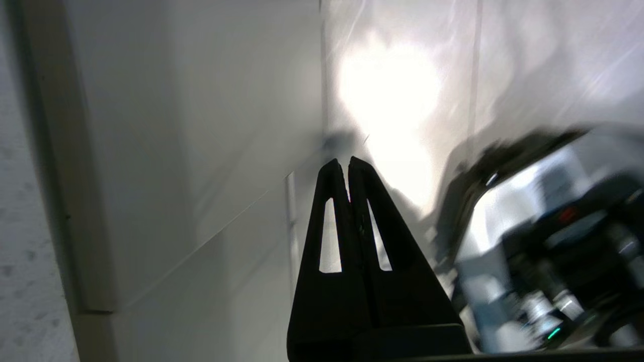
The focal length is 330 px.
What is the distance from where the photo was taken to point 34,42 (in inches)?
5.39

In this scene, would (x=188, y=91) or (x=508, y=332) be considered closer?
(x=188, y=91)

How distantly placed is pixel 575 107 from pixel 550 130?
84 millimetres

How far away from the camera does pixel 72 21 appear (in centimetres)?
14.8

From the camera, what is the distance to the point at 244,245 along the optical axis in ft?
1.129

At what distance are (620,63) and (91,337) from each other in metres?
1.096

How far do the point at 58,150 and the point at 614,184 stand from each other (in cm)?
79.8

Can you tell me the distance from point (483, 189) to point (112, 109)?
2.211 feet

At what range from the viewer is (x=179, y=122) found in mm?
231

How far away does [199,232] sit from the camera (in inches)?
10.08

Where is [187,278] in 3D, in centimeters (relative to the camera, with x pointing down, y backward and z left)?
(6.8, -24.2, 10.0)

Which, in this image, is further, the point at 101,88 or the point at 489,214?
the point at 489,214

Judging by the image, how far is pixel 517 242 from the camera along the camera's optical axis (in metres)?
0.664

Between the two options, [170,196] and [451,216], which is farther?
[451,216]

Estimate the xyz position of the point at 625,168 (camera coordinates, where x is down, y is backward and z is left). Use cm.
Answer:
(-3.5, -58.8, -55.4)

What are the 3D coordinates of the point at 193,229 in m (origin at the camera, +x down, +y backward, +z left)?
(0.032, -0.248, 0.098)

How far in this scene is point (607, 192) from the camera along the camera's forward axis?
23.65 inches

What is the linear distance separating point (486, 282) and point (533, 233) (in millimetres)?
139

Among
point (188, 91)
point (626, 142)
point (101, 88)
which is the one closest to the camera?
point (101, 88)

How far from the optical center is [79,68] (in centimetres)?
15.2

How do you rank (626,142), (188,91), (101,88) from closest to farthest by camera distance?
(101,88), (188,91), (626,142)

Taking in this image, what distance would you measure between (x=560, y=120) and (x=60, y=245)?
1012mm

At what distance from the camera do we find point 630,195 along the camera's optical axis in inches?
22.98
